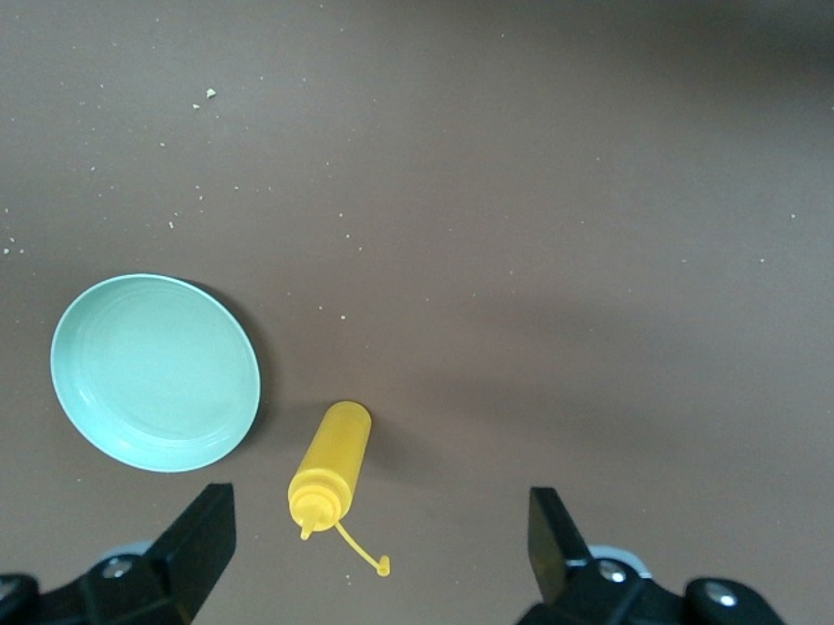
Query: Poking the mint-green plate at [158, 378] so it moves toward the image's vertical centre line: right or left side?
Result: left
Query: The mint-green plate at [158, 378] lands on which side, right or left, if the image is flipped top-to-bottom?
Result: left
